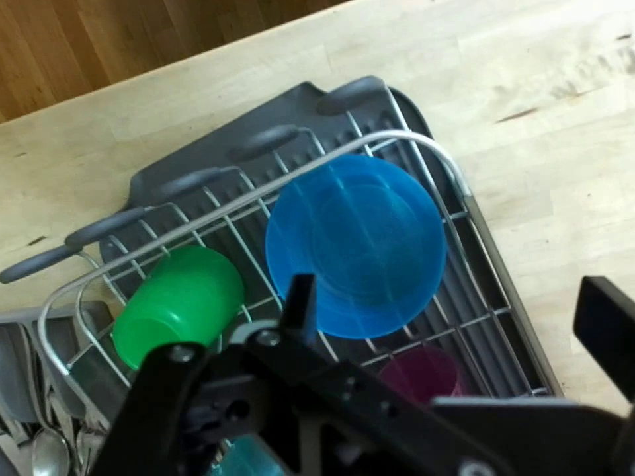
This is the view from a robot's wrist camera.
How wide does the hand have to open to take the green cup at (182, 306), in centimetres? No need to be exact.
6 centimetres
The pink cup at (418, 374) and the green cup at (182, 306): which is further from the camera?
The pink cup
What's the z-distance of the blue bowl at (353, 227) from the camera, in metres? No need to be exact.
0.37 metres
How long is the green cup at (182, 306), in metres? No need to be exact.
0.10 metres
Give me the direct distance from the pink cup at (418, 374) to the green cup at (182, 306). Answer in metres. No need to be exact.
0.20 metres
